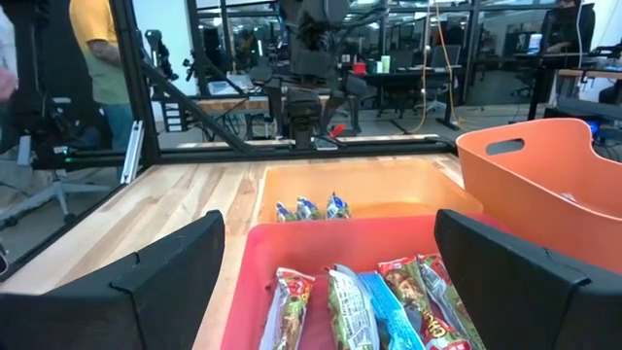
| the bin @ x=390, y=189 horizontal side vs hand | right |
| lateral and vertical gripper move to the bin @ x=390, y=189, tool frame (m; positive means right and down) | (0.121, 0.151) |
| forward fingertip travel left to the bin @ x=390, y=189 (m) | 0.390 |
